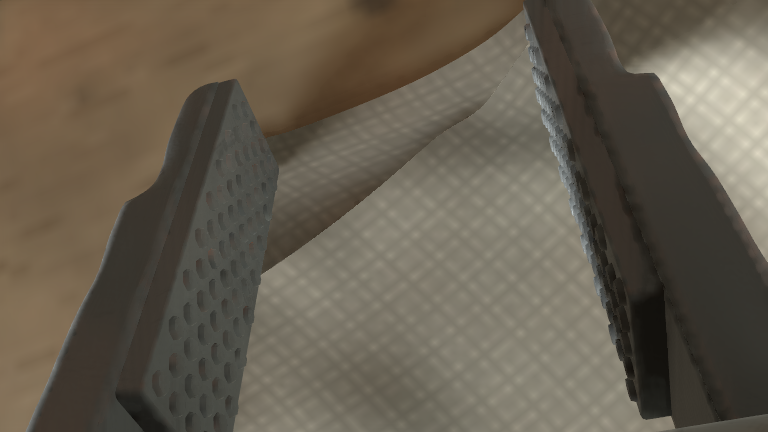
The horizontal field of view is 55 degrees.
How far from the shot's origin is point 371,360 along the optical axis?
0.445ft

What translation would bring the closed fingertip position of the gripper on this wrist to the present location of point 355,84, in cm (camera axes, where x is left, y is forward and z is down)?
(0.7, 0.6, 0.2)

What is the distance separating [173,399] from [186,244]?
0.073ft

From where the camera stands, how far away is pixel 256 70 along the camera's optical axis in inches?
6.09

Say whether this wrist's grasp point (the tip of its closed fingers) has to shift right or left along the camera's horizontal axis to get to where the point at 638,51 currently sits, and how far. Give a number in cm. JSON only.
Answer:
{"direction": "right", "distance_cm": 4.5}

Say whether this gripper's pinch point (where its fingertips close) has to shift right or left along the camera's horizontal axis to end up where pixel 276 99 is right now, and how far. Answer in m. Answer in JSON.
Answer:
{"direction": "left", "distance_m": 0.024}

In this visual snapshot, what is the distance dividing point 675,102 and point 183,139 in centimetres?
8.6

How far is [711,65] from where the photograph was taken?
0.126 m

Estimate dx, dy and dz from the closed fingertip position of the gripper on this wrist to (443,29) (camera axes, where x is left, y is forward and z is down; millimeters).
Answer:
(-11, 4, -8)

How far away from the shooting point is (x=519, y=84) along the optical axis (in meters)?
0.139

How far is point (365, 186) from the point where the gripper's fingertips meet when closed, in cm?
2.4

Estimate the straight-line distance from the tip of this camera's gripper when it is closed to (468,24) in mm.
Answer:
18

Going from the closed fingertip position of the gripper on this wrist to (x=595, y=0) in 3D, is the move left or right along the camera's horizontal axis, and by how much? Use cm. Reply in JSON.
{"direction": "right", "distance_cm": 3.7}

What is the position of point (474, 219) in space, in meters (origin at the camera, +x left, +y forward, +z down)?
(-0.017, 0.136, 0.001)

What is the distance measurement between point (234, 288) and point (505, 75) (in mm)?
67

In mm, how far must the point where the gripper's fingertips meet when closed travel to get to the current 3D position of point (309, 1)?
26

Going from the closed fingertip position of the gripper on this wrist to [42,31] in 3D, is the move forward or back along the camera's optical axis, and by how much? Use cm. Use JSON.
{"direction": "forward", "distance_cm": 2.5}

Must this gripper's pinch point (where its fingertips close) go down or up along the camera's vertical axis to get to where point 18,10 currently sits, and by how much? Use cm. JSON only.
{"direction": "up", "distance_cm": 1.9}

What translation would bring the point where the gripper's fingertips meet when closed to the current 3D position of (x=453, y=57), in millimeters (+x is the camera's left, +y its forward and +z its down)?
(-13, 3, -2)

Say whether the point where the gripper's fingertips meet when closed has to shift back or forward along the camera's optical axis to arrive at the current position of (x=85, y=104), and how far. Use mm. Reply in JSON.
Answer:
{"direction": "forward", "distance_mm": 19}
